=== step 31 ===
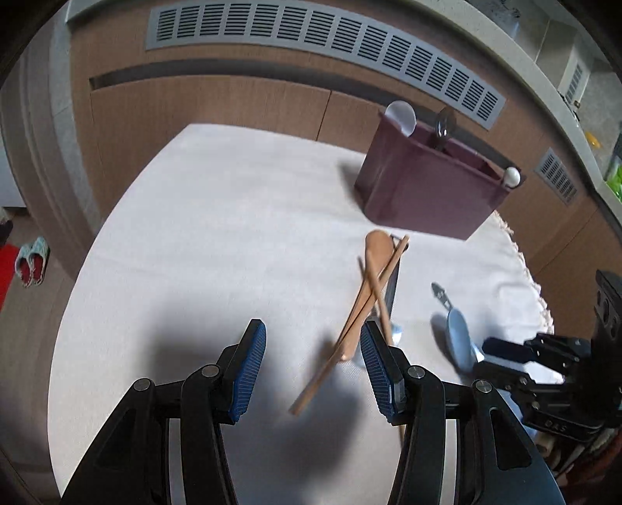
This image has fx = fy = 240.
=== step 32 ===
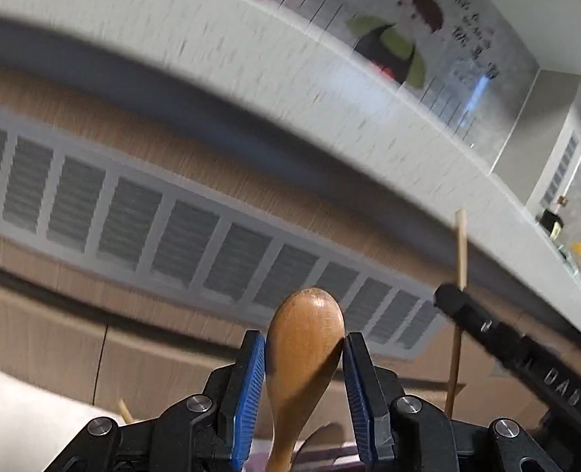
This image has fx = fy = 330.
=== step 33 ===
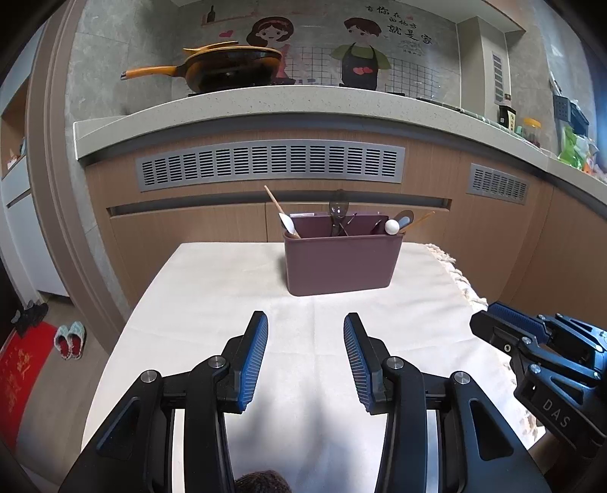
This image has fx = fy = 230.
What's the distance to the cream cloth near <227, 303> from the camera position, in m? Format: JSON {"value_m": 0.351}
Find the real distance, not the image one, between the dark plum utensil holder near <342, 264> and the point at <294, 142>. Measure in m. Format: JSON {"value_m": 0.254}
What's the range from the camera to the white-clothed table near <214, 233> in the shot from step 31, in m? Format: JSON {"value_m": 0.193}
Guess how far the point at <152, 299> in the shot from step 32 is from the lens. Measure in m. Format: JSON {"value_m": 0.209}
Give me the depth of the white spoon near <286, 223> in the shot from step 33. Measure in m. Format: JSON {"value_m": 0.341}
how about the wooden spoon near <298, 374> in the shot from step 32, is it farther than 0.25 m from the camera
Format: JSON {"value": false}
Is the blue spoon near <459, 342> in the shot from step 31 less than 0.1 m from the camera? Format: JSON {"value": false}
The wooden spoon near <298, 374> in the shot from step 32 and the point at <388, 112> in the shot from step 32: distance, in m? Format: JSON {"value_m": 0.145}
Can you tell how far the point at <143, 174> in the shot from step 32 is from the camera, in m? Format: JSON {"value_m": 0.176}
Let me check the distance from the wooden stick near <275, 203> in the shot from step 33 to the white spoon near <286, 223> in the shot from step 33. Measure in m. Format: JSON {"value_m": 0.049}
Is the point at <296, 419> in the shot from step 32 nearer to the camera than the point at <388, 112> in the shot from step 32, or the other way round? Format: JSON {"value": "point at <296, 419> in the shot from step 32"}
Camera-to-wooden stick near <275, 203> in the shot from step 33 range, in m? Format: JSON {"value_m": 0.367}
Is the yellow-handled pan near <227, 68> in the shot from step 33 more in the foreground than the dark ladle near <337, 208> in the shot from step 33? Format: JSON {"value": false}
